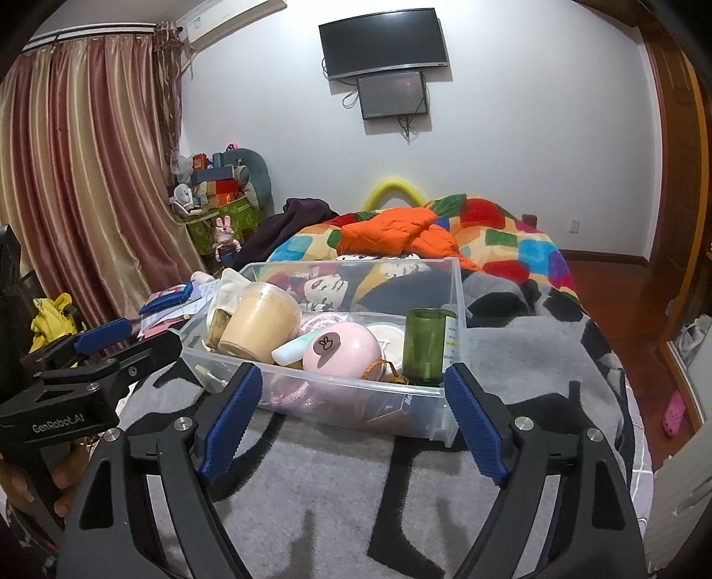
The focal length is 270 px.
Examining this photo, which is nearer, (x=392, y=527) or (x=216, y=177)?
(x=392, y=527)

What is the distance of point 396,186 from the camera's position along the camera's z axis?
5.373ft

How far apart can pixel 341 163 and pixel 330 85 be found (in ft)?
1.798

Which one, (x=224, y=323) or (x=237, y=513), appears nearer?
(x=237, y=513)

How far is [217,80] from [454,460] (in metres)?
2.412

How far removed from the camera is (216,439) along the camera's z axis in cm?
6.5

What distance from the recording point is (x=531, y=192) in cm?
140.4

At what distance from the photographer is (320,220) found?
1027 mm

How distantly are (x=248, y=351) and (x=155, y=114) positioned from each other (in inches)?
88.03

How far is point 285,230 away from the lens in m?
0.948

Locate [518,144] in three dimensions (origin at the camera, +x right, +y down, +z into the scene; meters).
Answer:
(1.022, -0.926, 1.262)

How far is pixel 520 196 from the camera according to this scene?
1447 millimetres

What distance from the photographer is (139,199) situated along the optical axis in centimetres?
132.2

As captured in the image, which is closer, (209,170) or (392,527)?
(392,527)

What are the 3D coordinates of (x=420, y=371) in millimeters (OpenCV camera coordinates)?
(49, 54, 187)

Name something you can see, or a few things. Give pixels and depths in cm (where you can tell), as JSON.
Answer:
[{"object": "green glass", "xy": [425, 348]}, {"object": "tilted tub", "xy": [260, 328], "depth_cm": 22.2}]

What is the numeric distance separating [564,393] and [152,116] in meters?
2.426

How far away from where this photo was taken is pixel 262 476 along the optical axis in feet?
0.572
